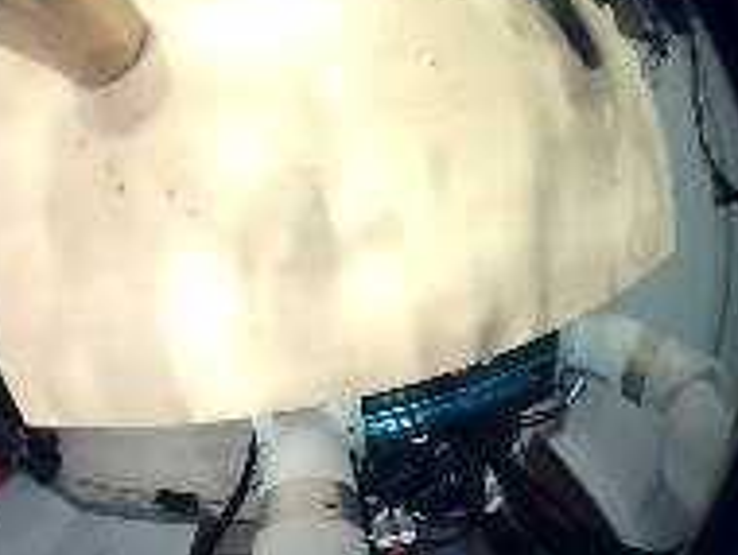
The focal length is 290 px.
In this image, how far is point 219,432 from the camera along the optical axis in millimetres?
1036

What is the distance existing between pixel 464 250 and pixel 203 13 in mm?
346

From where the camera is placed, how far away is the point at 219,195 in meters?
0.23

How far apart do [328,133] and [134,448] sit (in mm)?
1561

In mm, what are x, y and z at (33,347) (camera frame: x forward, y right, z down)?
(184, -390, 96)

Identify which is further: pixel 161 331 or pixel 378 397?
pixel 378 397

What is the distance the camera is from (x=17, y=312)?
169 mm

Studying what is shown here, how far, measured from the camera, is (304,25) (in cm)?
22.0

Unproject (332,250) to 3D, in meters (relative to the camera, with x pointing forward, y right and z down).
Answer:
(0.270, -0.032, -0.025)

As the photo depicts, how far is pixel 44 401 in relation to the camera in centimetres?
20.0

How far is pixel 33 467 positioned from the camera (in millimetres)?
685

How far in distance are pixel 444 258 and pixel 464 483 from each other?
0.44 m

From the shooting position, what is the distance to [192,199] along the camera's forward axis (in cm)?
22.0

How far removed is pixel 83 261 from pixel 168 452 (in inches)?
51.15

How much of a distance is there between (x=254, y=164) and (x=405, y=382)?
0.27m

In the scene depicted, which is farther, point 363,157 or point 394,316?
point 394,316

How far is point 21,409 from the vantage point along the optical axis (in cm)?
18.8

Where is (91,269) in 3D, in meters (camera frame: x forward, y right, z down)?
(0.198, -0.270, -0.007)

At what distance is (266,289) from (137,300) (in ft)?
0.44

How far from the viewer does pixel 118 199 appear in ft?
0.64
